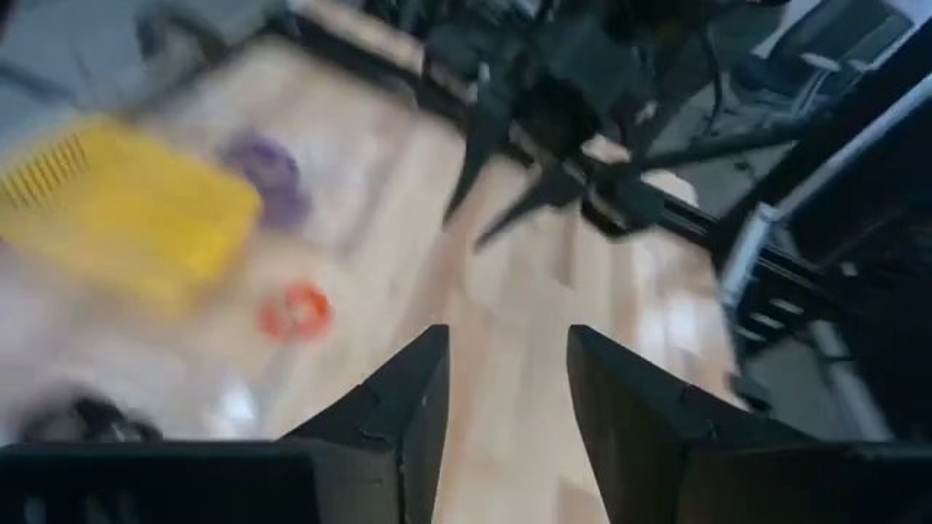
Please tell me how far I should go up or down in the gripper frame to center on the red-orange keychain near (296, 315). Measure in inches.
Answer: 4.6 in down
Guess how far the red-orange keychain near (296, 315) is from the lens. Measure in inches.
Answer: 15.6 in
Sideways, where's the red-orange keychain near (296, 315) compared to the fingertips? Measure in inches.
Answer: 6.2 in left
